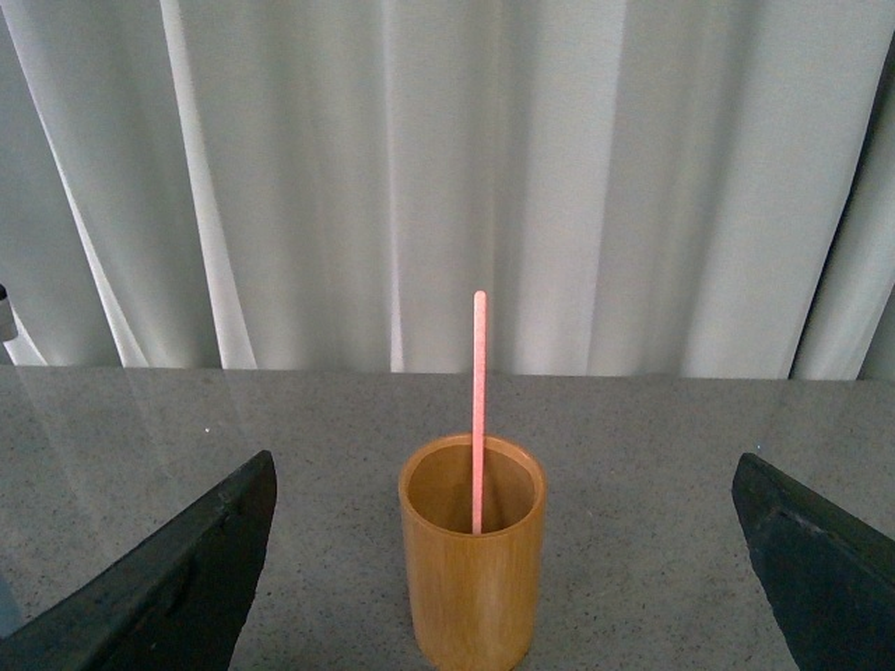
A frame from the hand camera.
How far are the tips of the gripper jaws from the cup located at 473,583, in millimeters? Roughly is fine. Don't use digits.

Two hundred twenty-three millimetres

